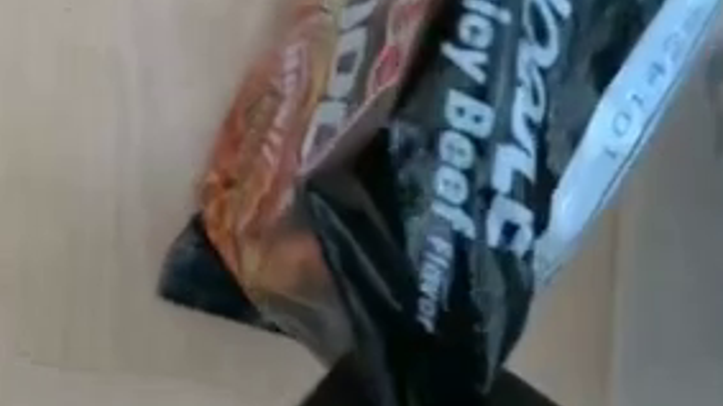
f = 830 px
From the lens, the spot at (673,44) is about 9.1 cm away.
Depth-wise, of the spot at (52,65) and the spot at (522,374), the nearer is the spot at (52,65).
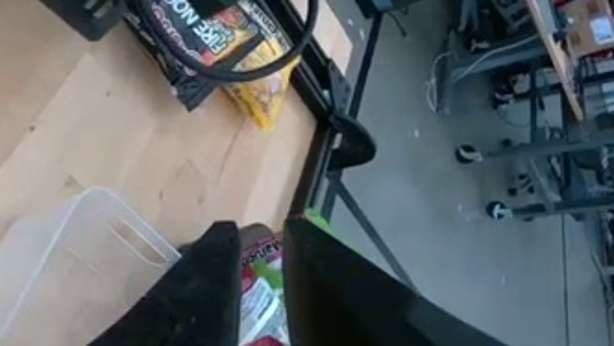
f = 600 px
From the lens, the spot at (564,178) is about 427.6 cm away.
Depth-wise, of the spot at (76,234) and the spot at (600,304), the nearer is the spot at (76,234).
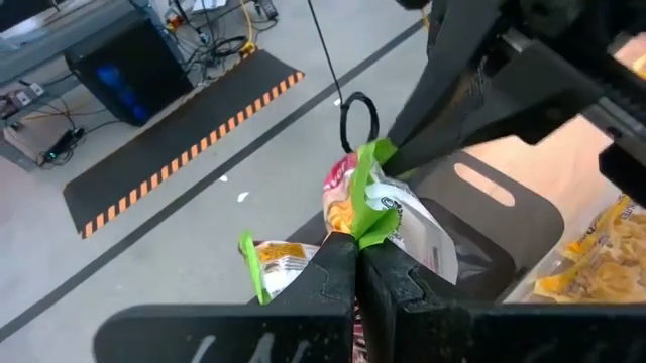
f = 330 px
From the lens, the spot at (108,72) is about 176.0 cm away.
Depth-wise, of the spot at (380,87) and the spot at (240,219), the nearer is the spot at (240,219).
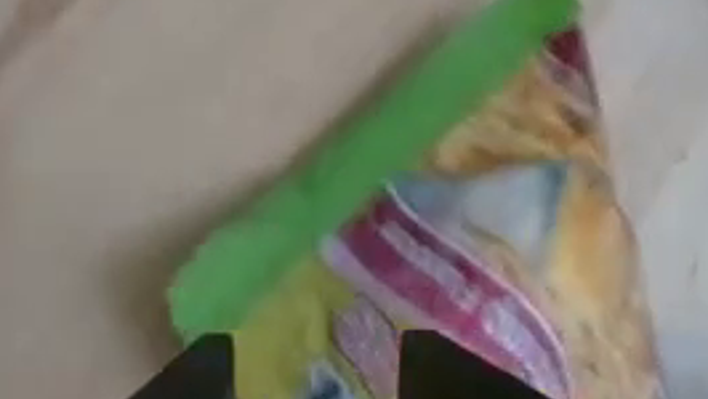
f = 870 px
From the lens, the spot at (541,238) is about 18.9 cm away.
Depth-wise, of the spot at (283,152) and the spot at (113,315), the nearer is the spot at (113,315).
